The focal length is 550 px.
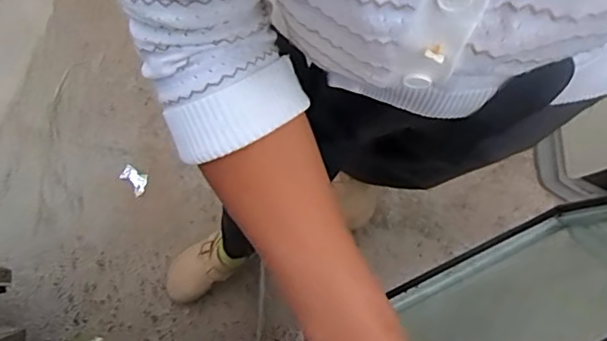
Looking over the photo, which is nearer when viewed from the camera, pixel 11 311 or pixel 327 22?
pixel 327 22

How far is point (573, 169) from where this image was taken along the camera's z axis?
1.219 metres

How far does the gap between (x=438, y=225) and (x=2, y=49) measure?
44.02 inches

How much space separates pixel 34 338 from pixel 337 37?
1099mm

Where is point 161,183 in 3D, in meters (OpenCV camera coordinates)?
(-0.324, 0.031, 1.240)

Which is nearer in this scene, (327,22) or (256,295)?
(327,22)

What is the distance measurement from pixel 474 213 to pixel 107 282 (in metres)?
0.829

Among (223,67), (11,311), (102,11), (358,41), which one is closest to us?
(358,41)

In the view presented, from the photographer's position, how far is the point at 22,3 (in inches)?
51.24

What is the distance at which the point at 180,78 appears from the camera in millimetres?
315

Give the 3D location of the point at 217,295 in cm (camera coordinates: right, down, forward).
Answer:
(-19.0, 27.4, 121.9)

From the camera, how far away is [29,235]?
1189 millimetres

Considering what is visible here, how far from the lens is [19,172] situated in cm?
122.2

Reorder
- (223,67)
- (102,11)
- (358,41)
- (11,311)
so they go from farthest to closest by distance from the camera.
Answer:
(102,11) > (11,311) > (223,67) > (358,41)

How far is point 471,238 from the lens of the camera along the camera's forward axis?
1263 mm

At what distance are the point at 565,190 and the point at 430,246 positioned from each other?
1.042 feet

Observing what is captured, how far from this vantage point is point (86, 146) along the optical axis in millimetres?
1252

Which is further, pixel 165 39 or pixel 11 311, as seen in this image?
pixel 11 311

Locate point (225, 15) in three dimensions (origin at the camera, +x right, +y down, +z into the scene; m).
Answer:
(-0.042, -0.084, 0.295)

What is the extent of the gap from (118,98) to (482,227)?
0.879 metres

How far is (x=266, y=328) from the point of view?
1.204 m

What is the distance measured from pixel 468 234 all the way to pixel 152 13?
3.622 feet

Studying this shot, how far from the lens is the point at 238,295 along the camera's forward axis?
122.1 cm
